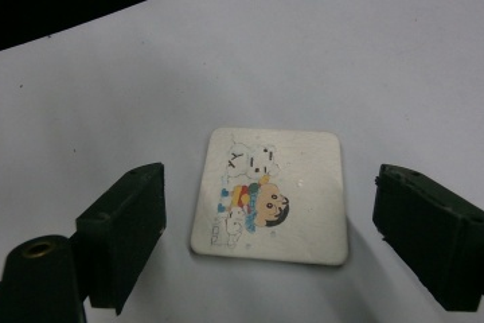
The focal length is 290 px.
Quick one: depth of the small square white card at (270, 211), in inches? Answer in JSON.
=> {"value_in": 4.5}
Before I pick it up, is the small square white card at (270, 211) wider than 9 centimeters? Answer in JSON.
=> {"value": false}
